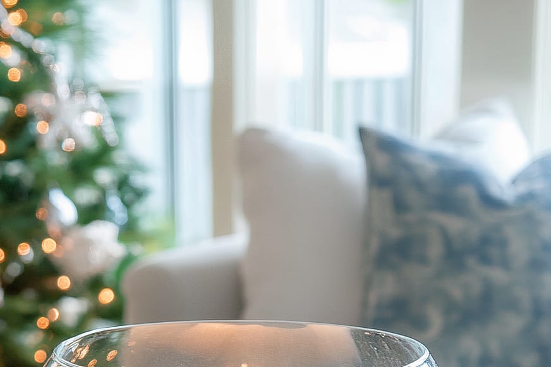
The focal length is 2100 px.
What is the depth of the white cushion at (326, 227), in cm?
232.3
